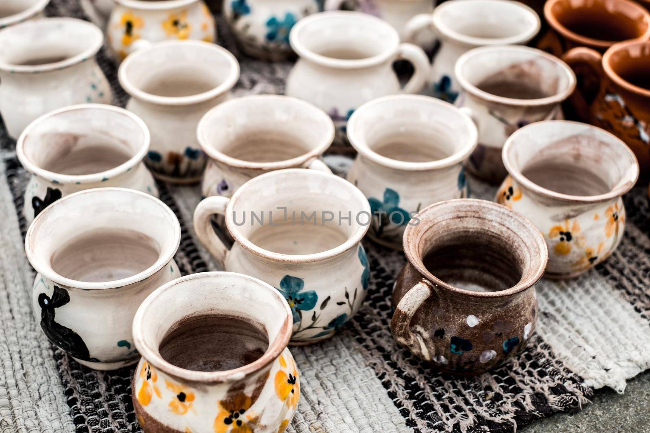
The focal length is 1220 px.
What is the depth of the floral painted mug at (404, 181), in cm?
83.0
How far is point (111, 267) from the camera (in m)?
0.748
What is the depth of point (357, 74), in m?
0.903
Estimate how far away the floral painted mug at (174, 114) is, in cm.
88.1
